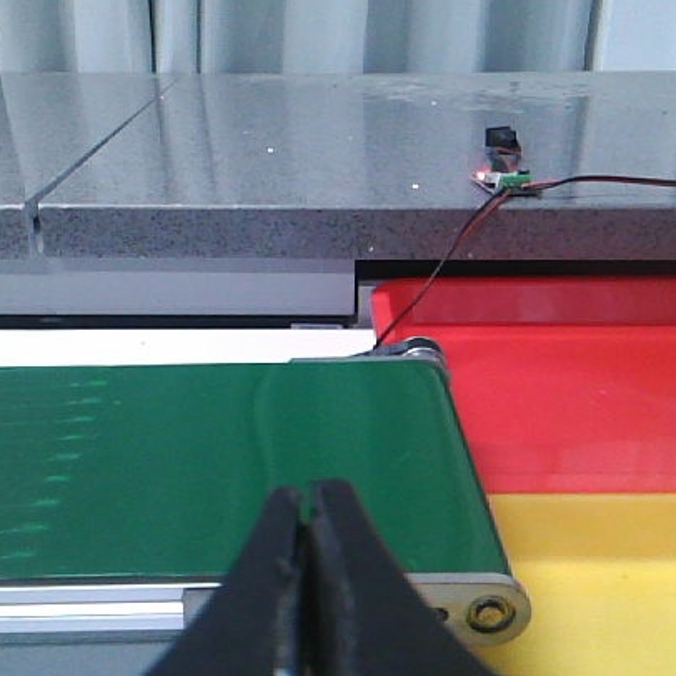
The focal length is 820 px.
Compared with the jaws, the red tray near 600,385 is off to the right.
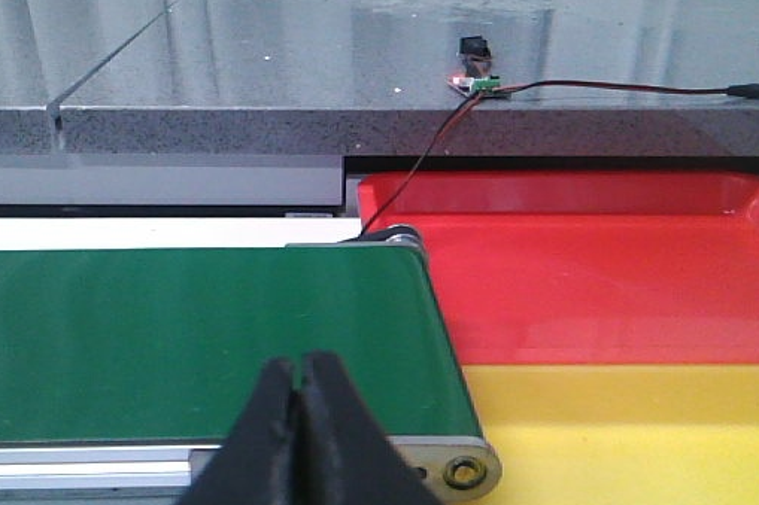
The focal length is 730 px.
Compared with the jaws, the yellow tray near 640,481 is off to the right.
